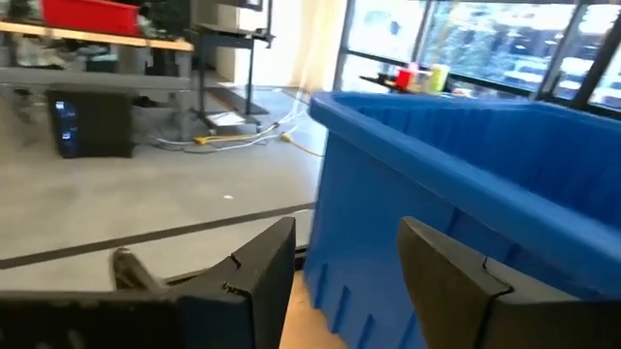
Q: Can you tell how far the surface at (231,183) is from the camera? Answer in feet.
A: That's 7.5 feet.
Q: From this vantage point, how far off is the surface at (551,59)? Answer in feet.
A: It's 10.3 feet away.
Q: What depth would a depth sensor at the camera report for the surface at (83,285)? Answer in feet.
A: The depth is 4.1 feet.
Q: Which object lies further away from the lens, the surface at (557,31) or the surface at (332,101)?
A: My answer is the surface at (557,31).
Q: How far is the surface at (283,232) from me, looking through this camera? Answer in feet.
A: The depth is 0.3 feet.
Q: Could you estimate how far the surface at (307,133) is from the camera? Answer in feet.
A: Somewhere near 12.1 feet.
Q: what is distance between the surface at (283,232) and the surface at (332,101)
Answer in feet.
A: That's roughly 0.5 feet.
